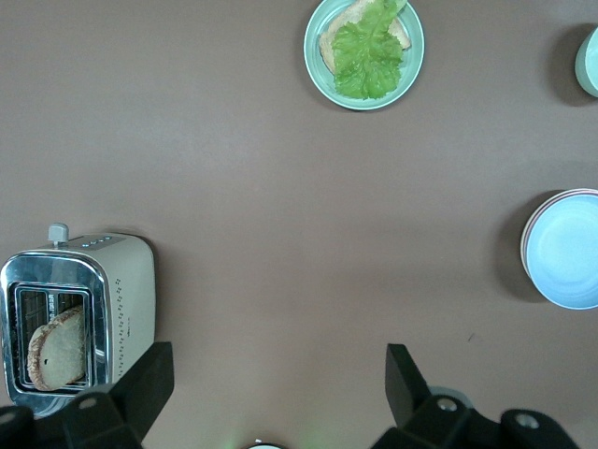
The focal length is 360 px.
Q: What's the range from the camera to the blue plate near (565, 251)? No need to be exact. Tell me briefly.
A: 25 inches from the camera.
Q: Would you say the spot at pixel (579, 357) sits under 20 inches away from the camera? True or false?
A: false
